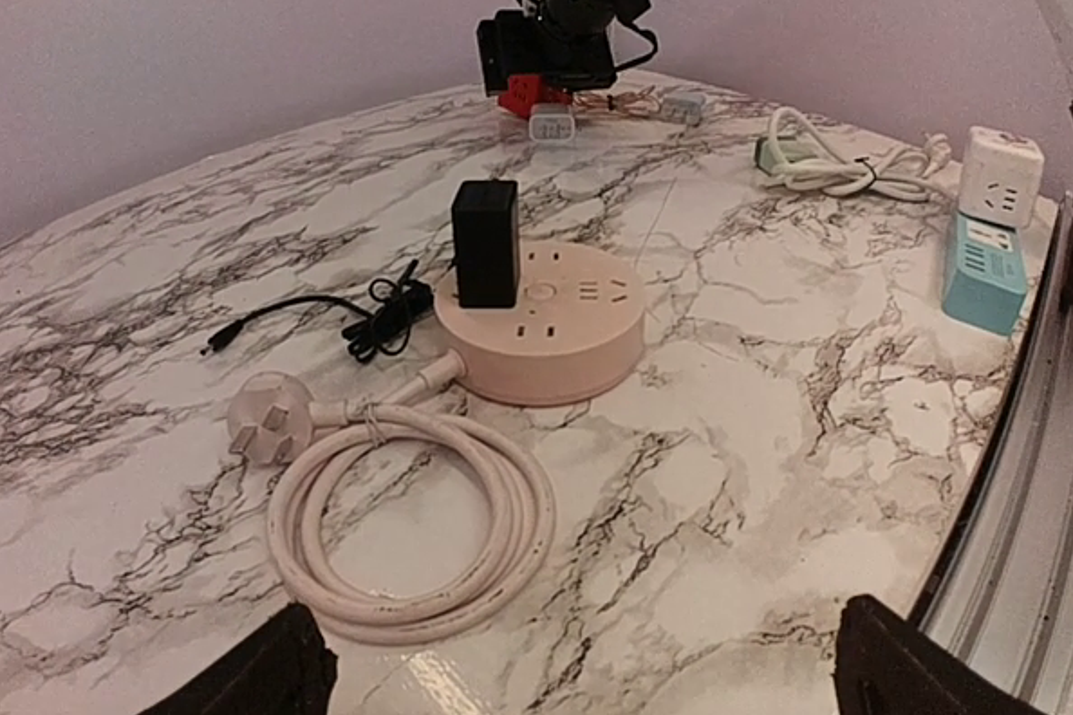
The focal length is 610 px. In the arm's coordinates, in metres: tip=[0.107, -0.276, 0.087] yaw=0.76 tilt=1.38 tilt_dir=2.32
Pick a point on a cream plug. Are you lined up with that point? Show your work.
Cream plug: pixel (271, 416)
Going straight down, the gripper lands: below the image
Error right in the image ≈ -0.116 m
Error up in the image ≈ 0.109 m
Image right, in the arm's axes = (cos(yaw), sin(yaw)) = (cos(0.76), sin(0.76)) = (0.725, 0.689)
Image up, in the arm's axes = (-sin(yaw), cos(yaw)) = (-0.689, 0.725)
Move = error right × image right + error up × image up = -0.116 × (0.725, 0.689) + 0.109 × (-0.689, 0.725) = (-0.159, -0.001) m
Goal = tip + move = (0.107, -0.276) + (-0.159, -0.001) = (-0.052, -0.277) m
Length of the move = √((-0.159)² + (-0.001)²) = 0.159 m
Lined up (within 0.02 m)? 0.159 ≥ 0.02, so no
